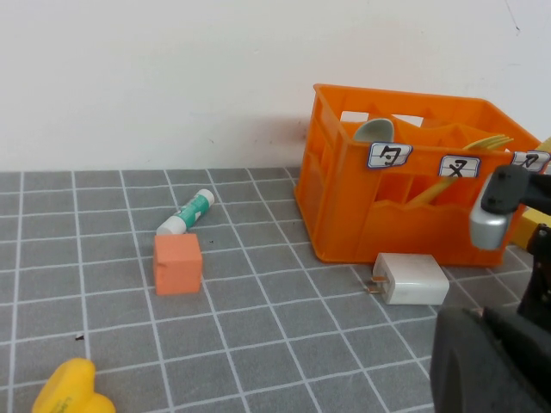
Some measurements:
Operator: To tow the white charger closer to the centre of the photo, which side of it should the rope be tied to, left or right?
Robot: Left.
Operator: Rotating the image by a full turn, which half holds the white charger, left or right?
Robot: Right.
